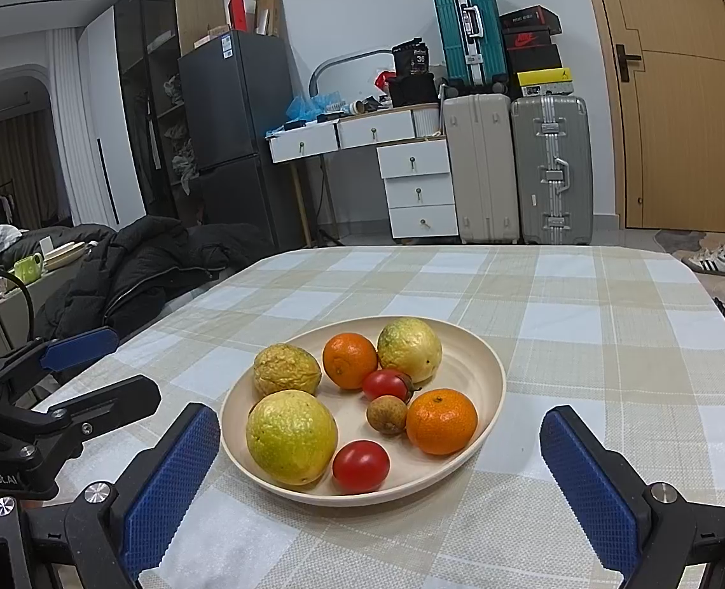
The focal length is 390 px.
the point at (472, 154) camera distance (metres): 2.338
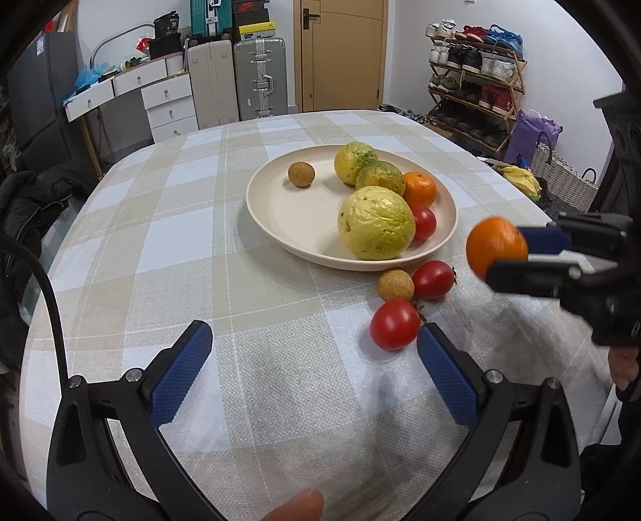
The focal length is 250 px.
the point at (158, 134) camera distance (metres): 1.982
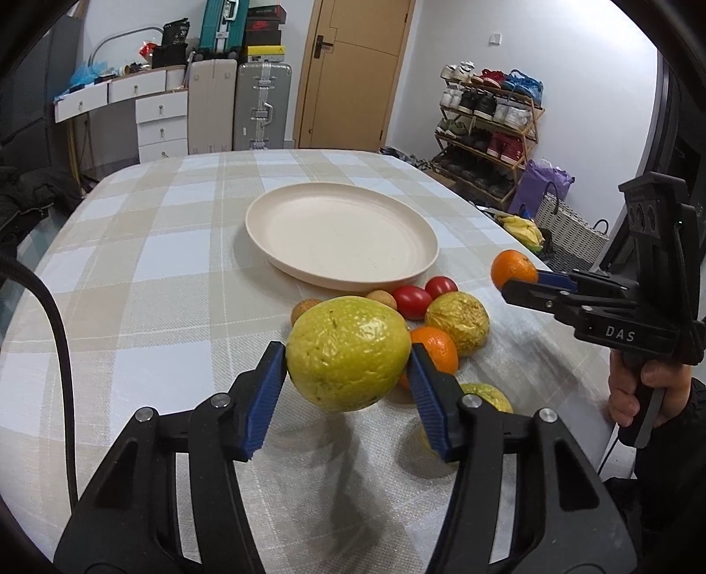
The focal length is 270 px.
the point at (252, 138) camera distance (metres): 2.313
